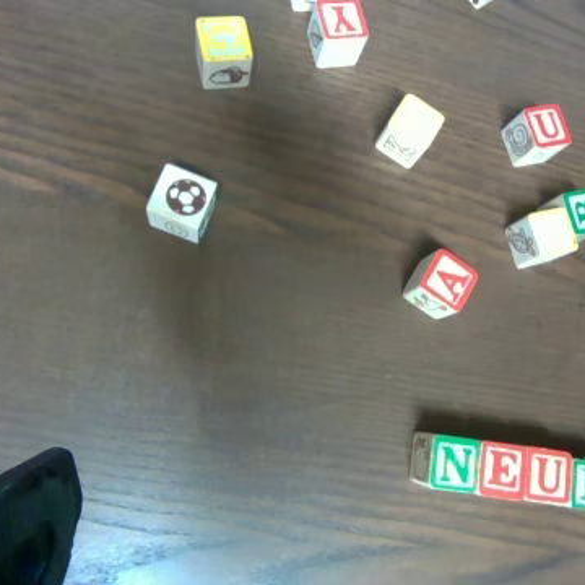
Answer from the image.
### Is the J-marked block at pixel 444,278 narrow enough to go between the gripper's fingers at their full opening of 6 centimetres?
yes

### Keeping the camera still, which direction would the J-marked block at pixel 444,278 have to move to be centred left-to-right in the image? Answer left or right.
left

